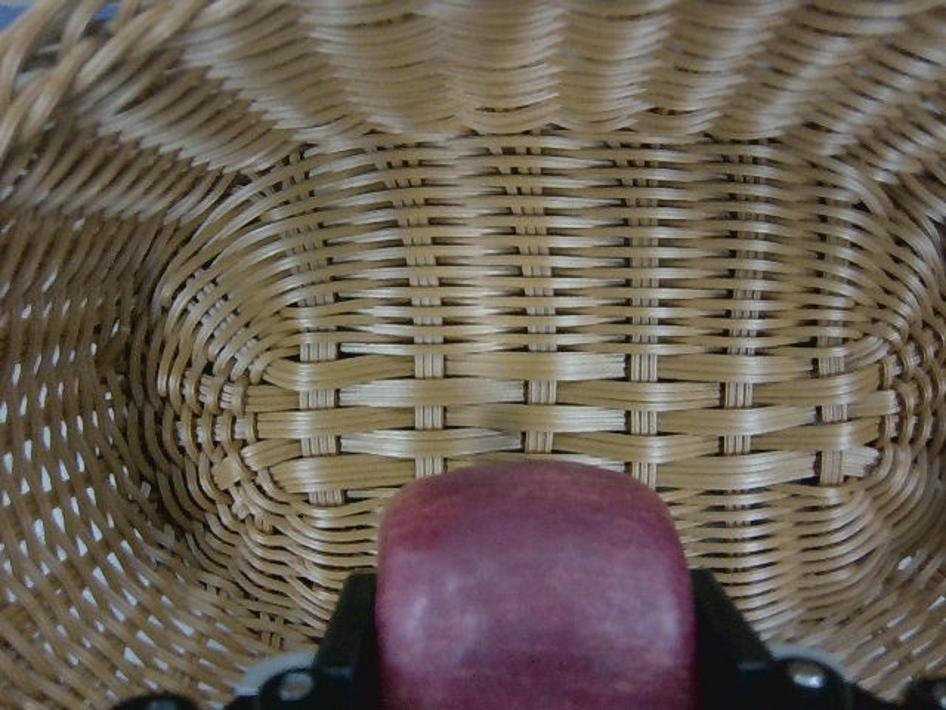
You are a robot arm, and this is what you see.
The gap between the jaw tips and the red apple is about 3.4 cm.
